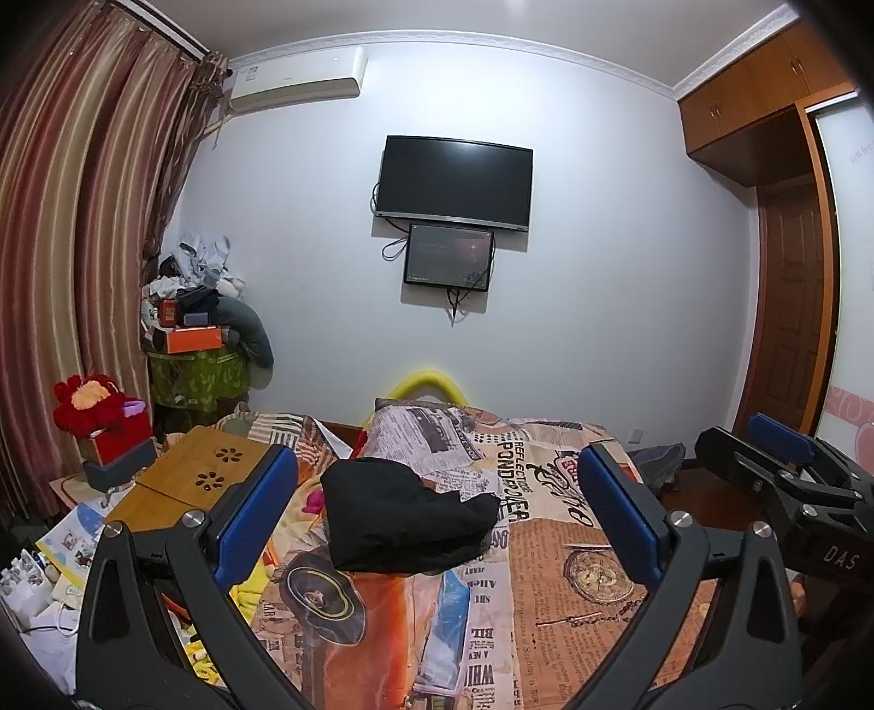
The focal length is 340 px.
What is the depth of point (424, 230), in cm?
147.4
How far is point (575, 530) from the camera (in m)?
0.516
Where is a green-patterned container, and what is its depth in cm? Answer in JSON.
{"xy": [200, 377], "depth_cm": 122.8}
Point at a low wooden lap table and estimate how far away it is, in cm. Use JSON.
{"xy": [192, 475], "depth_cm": 60.4}
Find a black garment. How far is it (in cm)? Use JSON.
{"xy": [405, 519], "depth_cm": 42.8}
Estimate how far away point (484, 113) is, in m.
1.415
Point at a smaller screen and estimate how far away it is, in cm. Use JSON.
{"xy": [448, 257], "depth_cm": 149.4}
